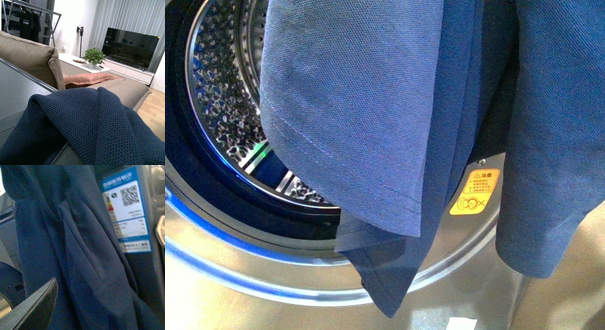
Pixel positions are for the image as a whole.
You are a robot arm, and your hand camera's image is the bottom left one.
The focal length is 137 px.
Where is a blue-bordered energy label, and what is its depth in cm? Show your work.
Position in the image: (128, 212)
Edges: (117, 173), (134, 252)
Size in pixels = √((134 − 117)² + (252 − 173)²) = 81 px
True size ≈ 13.3 cm
Depth = focal length × true size / size in pixels = 137 × 13.3 / 81 = 22.5 cm
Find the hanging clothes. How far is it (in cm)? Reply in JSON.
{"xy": [82, 268], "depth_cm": 15.7}
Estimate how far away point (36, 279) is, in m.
0.234
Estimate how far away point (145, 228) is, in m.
0.218
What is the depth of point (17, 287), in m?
0.552
